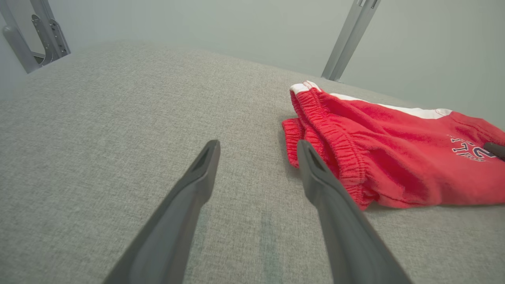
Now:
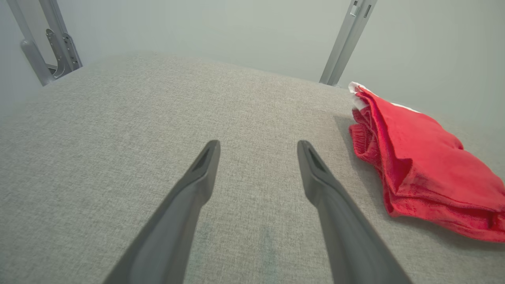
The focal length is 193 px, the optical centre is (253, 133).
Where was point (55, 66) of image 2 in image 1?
[42, 54]
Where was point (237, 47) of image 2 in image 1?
[235, 37]
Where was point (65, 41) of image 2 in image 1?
[52, 28]
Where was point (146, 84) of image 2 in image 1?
[130, 78]
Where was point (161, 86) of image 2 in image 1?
[147, 81]
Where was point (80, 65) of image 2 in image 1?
[68, 53]
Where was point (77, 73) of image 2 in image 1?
[55, 64]
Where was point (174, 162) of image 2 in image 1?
[156, 175]
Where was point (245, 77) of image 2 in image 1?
[242, 72]
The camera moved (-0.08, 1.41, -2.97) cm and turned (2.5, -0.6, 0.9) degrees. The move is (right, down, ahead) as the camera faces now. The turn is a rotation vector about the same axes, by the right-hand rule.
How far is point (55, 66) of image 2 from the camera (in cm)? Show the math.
In image 1: (42, 54)
Lens distortion: too large to triangulate
Depth by eye: about 73.4 cm
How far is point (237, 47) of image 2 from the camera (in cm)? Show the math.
In image 1: (235, 37)
Lens distortion: small
Without the rotation = (235, 37) rotated by (-2.5, 0.6, -0.9) degrees = (236, 48)
Parallax in x = 236 - 237 = -1 px, too small to triangulate
Depth by eye: about 66.9 cm
